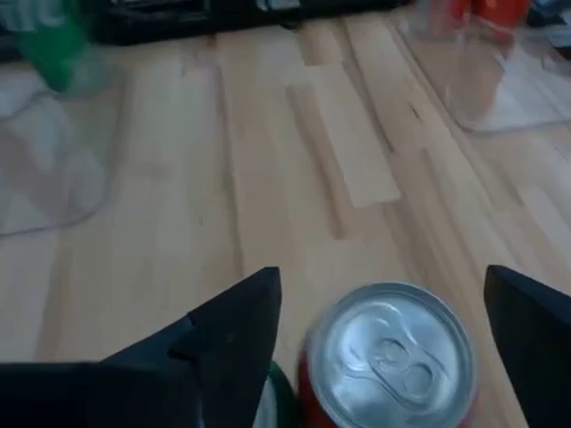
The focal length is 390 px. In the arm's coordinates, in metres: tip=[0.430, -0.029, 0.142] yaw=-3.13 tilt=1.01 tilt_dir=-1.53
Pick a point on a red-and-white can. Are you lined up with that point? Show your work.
Red-and-white can: at (386, 364)
Going straight down, the gripper lands at: (370, 324)
Gap right in the image ~ 0.005 m
Gap up in the image ~ -0.014 m
Image right, in the arm's axes = (cos(yaw), sin(yaw)) = (cos(-3.13), sin(-3.13)) = (-1.000, -0.012)
Image up, in the arm's axes = (-sin(yaw), cos(yaw)) = (0.012, -1.000)
Move = gap right * image right + gap up * image up = 0.005 * (-1.000, -0.012) + (-0.014) * (0.012, -1.000) = (-0.005, 0.014) m
Goal = tip + move = (0.430, -0.029) + (-0.005, 0.014) = (0.425, -0.015) m
Distance to move = sqrt((-0.005)**2 + 0.014**2) = 0.015 m
Lined up (within 0.02 m)? 0.015 < 0.02, so yes
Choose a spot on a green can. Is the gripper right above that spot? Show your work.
Green can: at (44, 23)
Going straight down, the gripper lands at: (370, 324)
Gap right in the image ~ -0.280 m
Gap up in the image ~ 0.297 m
Image right, in the arm's axes = (cos(yaw), sin(yaw)) = (cos(-3.13), sin(-3.13)) = (-1.000, -0.012)
Image up, in the arm's axes = (-sin(yaw), cos(yaw)) = (0.012, -1.000)
Move = gap right * image right + gap up * image up = -0.280 * (-1.000, -0.012) + 0.297 * (0.012, -1.000) = (0.284, -0.294) m
Goal = tip + move = (0.430, -0.029) + (0.284, -0.294) = (0.714, -0.323) m
Distance to move = sqrt(0.284**2 + (-0.294)**2) = 0.409 m
Lined up (within 0.02 m)? 0.409 >= 0.02, so no
